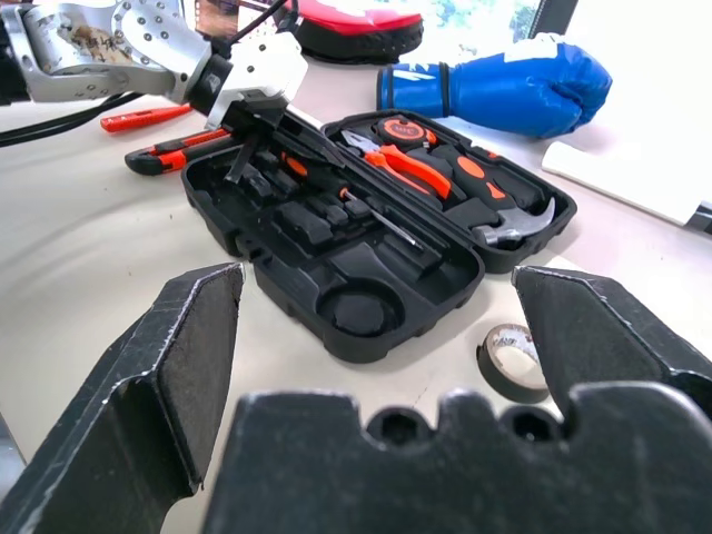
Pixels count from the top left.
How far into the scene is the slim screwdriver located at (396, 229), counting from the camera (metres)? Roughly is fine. 0.33 metres
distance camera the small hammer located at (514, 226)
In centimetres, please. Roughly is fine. 35 centimetres
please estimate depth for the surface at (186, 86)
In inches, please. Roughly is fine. 12 inches
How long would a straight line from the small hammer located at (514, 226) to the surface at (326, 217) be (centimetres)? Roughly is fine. 15 centimetres
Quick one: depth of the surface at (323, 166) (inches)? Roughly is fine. 15 inches
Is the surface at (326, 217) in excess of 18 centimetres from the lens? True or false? True
